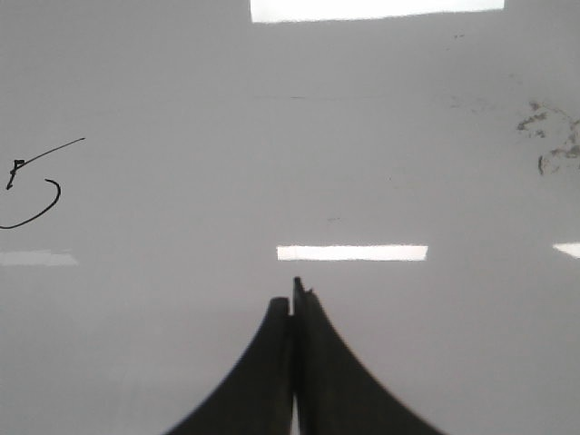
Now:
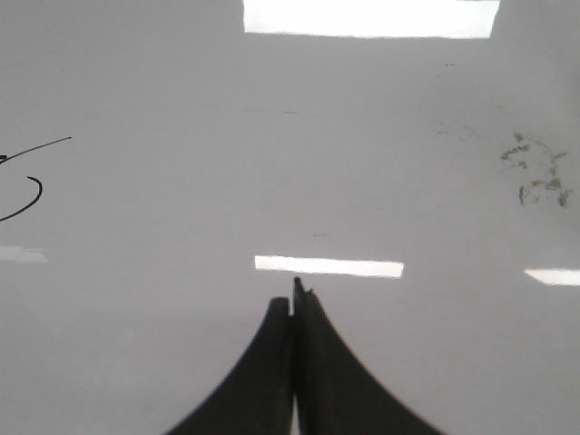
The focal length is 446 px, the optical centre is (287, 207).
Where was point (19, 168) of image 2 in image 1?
[37, 171]
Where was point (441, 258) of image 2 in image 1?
[461, 235]
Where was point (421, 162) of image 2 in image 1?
[435, 139]
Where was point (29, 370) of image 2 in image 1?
[60, 368]
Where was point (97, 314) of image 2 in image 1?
[122, 310]
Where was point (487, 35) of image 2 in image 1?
[501, 6]
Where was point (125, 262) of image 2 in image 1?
[145, 258]
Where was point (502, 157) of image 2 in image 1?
[518, 127]
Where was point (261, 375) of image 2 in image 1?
on the gripper
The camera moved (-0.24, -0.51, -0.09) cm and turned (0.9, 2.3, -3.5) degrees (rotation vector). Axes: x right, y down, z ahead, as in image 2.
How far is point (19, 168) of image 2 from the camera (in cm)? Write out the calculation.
Match in image 1: (37, 171)
Lens distortion: small
Corrected for the turn = (37, 171) rotated by (-0.9, -2.3, 3.5) degrees = (16, 161)
Parallax in y = 161 − 168 = -7 px, too small to triangulate
Depth by eye ≈ 34.9 cm
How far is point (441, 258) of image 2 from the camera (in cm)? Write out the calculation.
Match in image 1: (461, 235)
Lens distortion: small
Corrected for the turn = (461, 235) rotated by (-0.9, -2.3, 3.5) degrees = (439, 251)
Parallax in y = 251 − 258 = -7 px, too small to triangulate
Depth by eye ≈ 33.5 cm
